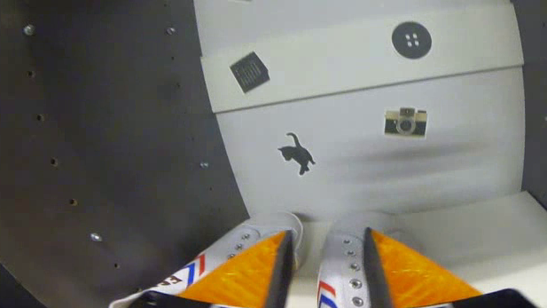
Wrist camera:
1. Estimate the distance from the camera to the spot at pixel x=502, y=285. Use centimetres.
13.8
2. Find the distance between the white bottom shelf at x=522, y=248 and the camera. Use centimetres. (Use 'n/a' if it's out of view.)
15.8
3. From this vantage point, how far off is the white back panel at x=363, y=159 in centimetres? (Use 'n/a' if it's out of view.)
27.1
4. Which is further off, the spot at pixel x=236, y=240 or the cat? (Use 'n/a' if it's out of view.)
cat
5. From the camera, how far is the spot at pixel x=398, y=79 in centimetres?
23.4
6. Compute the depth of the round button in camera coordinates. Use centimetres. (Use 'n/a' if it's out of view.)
21.7
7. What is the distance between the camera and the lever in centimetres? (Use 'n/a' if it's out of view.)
n/a
